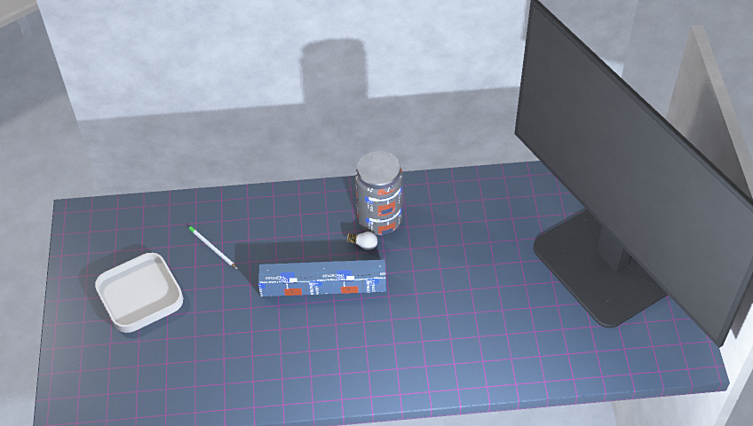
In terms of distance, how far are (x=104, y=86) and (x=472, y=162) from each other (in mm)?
865

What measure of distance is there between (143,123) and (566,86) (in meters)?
1.03

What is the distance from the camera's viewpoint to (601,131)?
1.87 m

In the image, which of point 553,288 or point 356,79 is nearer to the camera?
point 553,288

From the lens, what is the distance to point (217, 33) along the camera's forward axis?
2.34 metres

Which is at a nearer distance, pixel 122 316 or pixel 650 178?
pixel 650 178

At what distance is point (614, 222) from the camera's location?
6.457 feet

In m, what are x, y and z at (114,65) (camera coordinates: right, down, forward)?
(-0.535, -0.301, 2.385)

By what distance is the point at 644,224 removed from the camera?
1887 millimetres

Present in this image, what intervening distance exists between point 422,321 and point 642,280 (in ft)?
1.30

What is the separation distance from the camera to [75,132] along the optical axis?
334.9 centimetres

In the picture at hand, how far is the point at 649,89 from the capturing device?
3.41 m

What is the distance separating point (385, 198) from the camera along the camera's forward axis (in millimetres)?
2040

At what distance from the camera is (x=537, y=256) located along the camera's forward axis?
6.873ft

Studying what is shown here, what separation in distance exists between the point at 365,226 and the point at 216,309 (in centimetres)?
30.7

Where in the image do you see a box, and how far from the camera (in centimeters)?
(322,278), 202.6 centimeters

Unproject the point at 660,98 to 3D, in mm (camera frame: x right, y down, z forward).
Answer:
(822, -331, 3391)

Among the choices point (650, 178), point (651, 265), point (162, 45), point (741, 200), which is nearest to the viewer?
point (741, 200)

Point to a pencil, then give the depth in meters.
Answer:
[212, 247], 2.114 meters
